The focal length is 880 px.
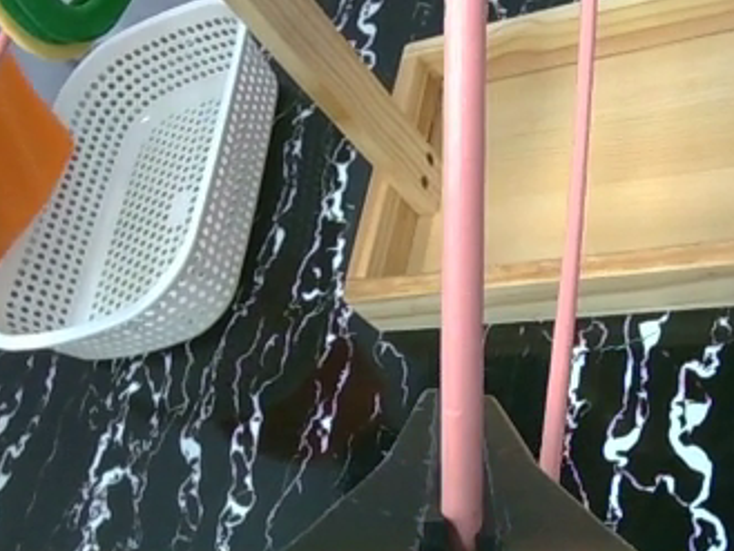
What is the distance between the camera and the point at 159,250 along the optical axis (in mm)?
835

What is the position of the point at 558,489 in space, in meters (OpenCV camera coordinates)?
(0.021, 0.024, 0.096)

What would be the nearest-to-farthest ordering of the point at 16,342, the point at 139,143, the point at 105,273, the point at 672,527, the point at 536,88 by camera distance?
the point at 672,527 → the point at 536,88 → the point at 16,342 → the point at 105,273 → the point at 139,143

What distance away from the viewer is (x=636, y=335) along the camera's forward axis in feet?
1.75

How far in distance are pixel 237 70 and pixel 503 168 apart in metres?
0.26

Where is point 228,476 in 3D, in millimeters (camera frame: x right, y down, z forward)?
(-101, 149, 660)

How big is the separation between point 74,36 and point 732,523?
391 millimetres

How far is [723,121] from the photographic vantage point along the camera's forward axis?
0.57m

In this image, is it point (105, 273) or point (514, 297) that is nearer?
point (514, 297)

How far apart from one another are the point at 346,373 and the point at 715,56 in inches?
13.76

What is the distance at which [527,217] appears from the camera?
0.62 m

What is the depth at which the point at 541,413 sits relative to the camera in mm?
544

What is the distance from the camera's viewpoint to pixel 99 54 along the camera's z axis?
91.5 cm

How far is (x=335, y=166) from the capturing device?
0.77 meters

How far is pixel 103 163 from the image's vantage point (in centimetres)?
92.4

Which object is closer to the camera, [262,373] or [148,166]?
[262,373]

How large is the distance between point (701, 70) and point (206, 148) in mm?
482

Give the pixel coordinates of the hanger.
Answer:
(462, 152)
